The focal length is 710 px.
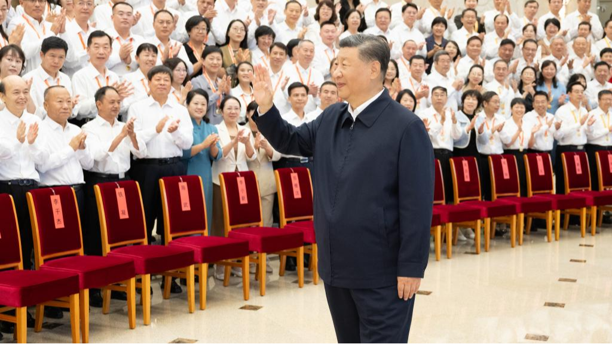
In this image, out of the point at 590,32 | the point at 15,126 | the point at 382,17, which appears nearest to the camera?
the point at 15,126

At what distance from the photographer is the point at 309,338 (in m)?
4.11

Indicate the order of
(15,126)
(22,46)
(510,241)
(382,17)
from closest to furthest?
(15,126), (22,46), (510,241), (382,17)

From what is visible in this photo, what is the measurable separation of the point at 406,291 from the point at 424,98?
6.06 meters

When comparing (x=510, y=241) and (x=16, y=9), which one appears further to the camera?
(x=510, y=241)

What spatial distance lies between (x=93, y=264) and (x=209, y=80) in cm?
281

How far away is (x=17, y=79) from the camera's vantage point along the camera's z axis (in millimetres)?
4367

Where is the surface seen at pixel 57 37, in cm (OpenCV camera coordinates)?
(-181, -98, 515)

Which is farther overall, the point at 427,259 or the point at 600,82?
the point at 600,82

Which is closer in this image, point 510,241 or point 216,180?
point 216,180

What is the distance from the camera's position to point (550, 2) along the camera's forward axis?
11188mm

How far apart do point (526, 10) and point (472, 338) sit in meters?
7.89

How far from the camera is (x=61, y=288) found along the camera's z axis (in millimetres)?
3775

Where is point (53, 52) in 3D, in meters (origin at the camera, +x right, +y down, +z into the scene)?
(-1.83, -0.87, 5.13)

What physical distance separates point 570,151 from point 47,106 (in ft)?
19.5

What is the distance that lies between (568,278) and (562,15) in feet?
25.3

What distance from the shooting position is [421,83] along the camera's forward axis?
8.23 metres

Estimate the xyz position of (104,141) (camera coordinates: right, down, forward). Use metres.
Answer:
(-1.41, -0.22, 4.94)

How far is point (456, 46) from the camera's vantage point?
918cm

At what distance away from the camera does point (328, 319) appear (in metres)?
4.52

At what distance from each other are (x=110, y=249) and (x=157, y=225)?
31.9 inches

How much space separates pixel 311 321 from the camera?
4.46 metres

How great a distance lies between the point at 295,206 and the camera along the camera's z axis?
5.84 meters
